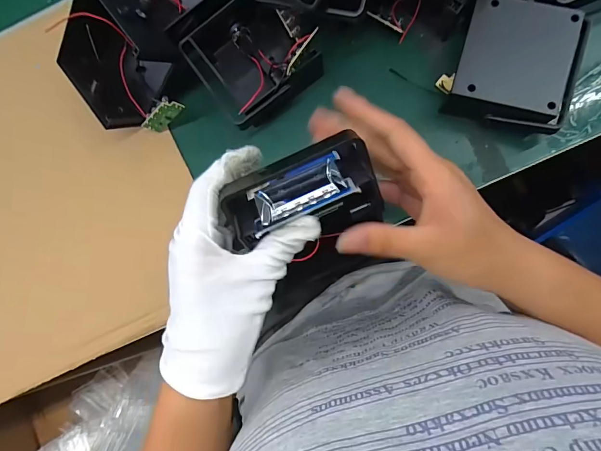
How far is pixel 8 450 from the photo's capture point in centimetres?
64.7

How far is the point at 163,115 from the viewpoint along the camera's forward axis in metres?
0.333

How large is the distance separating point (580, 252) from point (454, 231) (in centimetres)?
101.3

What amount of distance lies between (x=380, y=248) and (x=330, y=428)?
10.2 centimetres

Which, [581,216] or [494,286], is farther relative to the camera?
[581,216]

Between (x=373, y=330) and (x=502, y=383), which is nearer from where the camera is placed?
(x=502, y=383)

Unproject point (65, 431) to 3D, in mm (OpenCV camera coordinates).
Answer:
(-408, 358, 651)

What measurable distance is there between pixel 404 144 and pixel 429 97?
136mm

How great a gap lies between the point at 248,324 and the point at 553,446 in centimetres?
15.8

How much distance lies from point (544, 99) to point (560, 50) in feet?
0.132

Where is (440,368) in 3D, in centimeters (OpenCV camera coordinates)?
(7.9, 8.0, 21.0)

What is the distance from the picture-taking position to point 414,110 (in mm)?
337

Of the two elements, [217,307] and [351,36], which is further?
[351,36]

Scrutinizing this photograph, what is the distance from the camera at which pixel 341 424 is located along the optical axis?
20.2 cm

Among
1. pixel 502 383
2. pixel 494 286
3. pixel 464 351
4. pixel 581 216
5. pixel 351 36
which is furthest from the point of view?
pixel 581 216

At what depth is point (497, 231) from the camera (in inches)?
8.85

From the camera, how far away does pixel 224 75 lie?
0.362m

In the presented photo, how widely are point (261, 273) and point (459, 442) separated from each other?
0.432ft

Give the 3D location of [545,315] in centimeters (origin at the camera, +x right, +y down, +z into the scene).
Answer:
(16.1, 5.9, 24.7)

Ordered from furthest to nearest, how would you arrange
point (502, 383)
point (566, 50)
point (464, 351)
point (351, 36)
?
point (351, 36) → point (566, 50) → point (464, 351) → point (502, 383)

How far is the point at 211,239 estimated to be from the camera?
21.9cm

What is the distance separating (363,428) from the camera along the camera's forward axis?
0.197 m

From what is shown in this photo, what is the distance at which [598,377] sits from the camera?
0.189 meters
